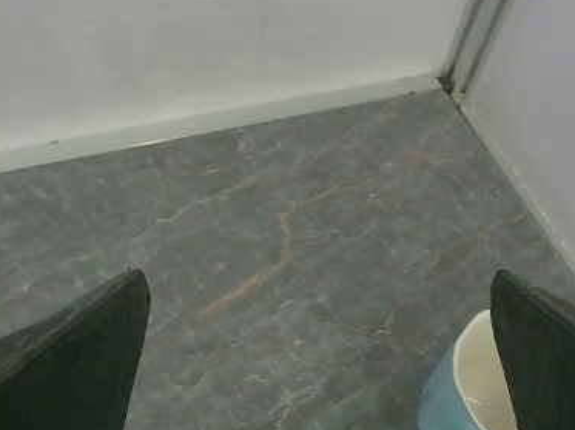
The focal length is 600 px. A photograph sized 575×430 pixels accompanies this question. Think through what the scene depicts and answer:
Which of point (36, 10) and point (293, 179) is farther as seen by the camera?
point (293, 179)

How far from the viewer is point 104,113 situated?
0.524 m

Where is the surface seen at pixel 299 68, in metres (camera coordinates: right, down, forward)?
(0.012, -0.136, 0.559)

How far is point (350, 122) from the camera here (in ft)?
1.828

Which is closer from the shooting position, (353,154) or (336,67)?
(353,154)

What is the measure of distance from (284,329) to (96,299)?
0.317 m

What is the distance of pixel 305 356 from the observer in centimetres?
42.3

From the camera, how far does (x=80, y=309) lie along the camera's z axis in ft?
0.392

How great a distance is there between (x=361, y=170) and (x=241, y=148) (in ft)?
0.348

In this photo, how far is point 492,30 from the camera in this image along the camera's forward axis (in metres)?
0.564

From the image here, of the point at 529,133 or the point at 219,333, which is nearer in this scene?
the point at 219,333

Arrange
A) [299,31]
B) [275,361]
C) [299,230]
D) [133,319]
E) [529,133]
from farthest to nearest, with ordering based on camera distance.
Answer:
[529,133] > [299,31] > [299,230] > [275,361] > [133,319]

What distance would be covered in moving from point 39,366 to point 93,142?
1.466 feet

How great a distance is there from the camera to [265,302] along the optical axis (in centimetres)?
44.4

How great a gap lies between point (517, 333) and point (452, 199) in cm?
40.1

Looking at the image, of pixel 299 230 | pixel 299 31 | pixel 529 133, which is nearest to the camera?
pixel 299 230

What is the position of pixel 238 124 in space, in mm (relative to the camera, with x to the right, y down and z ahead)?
(-44, -82, 544)

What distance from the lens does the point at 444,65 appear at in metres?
0.621

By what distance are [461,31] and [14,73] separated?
0.404 m

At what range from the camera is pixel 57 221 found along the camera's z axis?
469 millimetres

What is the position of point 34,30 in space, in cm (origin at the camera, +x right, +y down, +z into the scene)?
(-18.2, -13.3, 44.2)

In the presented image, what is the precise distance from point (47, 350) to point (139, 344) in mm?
47

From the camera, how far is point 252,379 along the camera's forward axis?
41.0 cm
